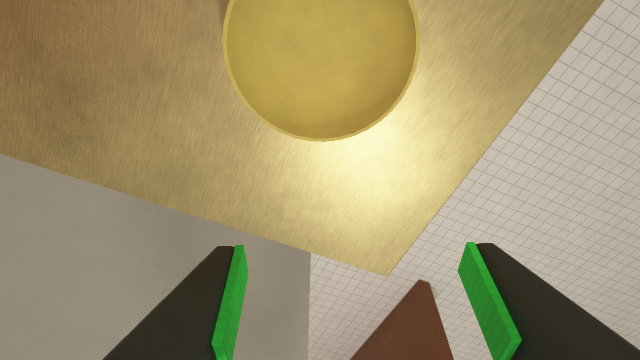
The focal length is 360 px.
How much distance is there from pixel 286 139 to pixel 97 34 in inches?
6.98

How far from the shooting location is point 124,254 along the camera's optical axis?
2.146 feet

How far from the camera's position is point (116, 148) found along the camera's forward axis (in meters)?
0.354

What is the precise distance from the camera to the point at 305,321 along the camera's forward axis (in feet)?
2.304

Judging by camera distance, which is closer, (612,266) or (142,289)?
(142,289)

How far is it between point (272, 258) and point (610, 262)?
4.269ft

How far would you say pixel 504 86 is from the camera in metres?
0.320

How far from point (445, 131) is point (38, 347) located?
0.588 metres

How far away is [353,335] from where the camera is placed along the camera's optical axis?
158.2 centimetres

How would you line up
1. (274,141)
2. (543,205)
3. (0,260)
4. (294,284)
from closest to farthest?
(274,141), (0,260), (294,284), (543,205)

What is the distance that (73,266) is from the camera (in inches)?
23.55

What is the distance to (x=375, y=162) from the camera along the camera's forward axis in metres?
0.363

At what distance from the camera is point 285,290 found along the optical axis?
2.432 ft

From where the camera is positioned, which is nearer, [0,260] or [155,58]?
[155,58]

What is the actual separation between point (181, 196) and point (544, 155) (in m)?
1.085

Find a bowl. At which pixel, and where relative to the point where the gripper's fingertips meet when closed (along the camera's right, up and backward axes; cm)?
(321, 62), offset (-0.9, 12.1, -19.9)

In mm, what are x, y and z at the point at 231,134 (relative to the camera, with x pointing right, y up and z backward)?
(-84, 43, -346)

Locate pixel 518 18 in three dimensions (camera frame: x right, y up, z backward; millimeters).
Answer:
(159, 129, -290)
